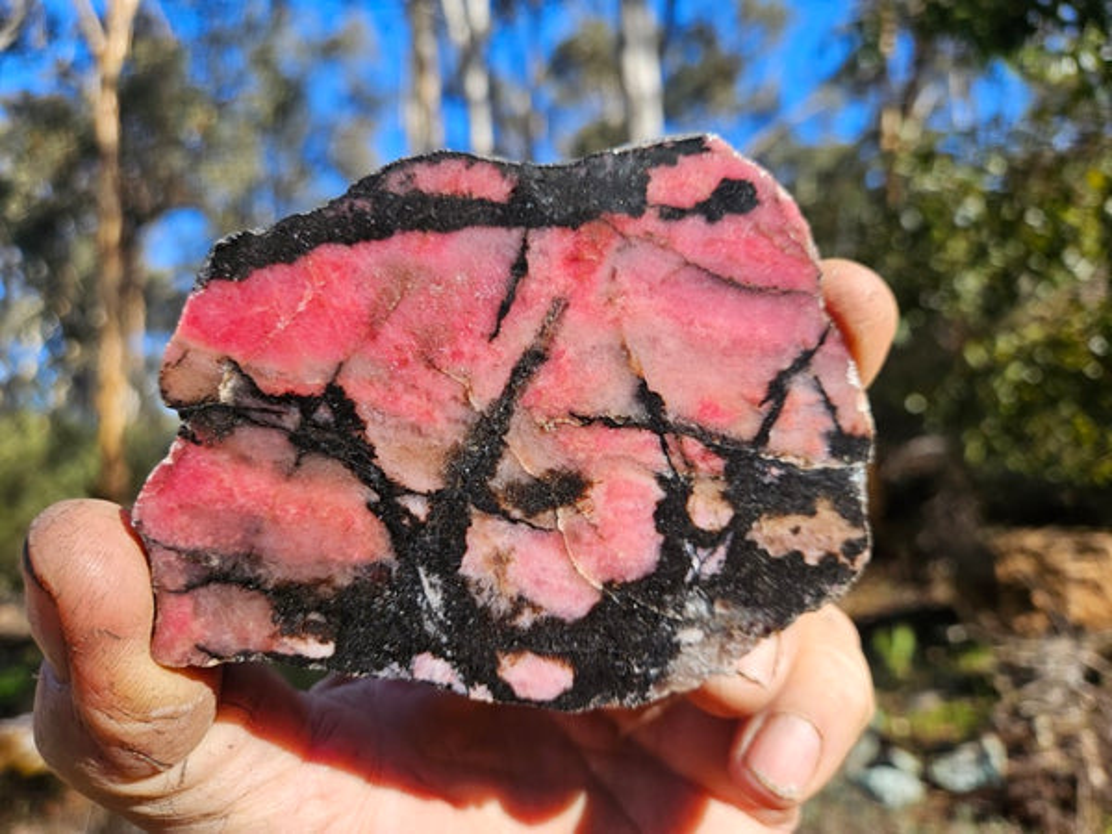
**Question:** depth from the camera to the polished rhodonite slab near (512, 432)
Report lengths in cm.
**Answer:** 24.7 cm

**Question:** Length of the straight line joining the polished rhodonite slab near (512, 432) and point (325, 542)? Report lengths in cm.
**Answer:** 3.6 cm

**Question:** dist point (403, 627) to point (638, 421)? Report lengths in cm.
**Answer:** 5.2 cm

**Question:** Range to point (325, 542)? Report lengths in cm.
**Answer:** 24.4 cm

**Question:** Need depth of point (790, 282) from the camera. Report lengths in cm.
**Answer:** 25.3 cm

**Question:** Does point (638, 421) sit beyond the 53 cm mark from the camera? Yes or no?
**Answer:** no

